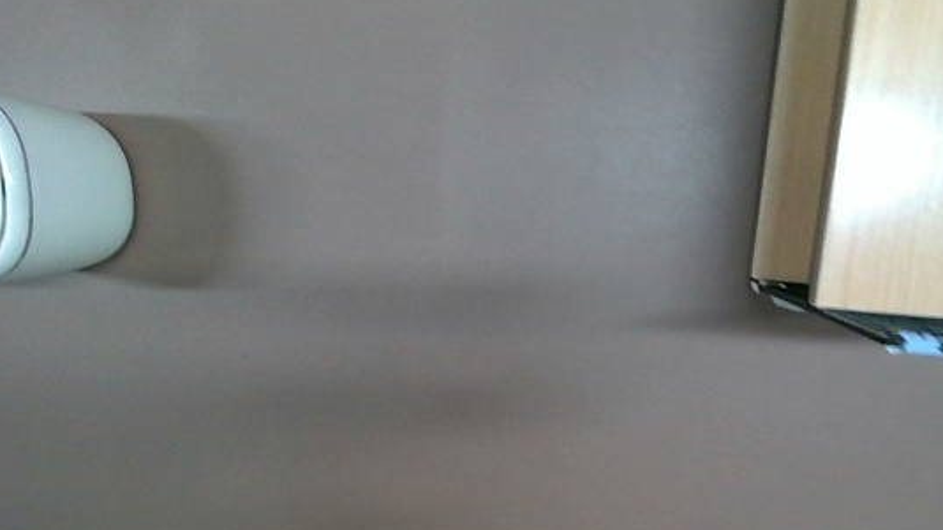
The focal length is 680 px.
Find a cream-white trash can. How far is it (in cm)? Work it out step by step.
Position in the image: (57, 169)
Edges: (59, 110), (59, 272)
Size in the image = 272 - 110 = 162 px
True size ≈ 11.7 cm
Distance = focal length * true size / size in the image = 680 * 11.7 / 162 = 49.1 cm
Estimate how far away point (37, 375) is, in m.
0.586
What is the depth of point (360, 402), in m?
0.582
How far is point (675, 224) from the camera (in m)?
0.549
